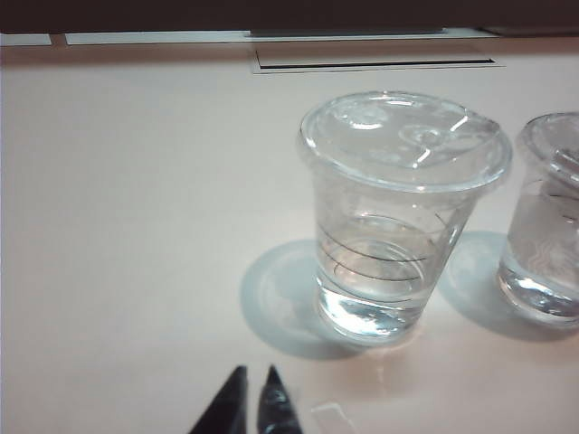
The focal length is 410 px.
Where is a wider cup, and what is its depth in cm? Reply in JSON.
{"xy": [398, 218], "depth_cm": 17.7}
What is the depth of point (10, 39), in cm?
68.8
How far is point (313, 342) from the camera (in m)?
0.248
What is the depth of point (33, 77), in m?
0.571
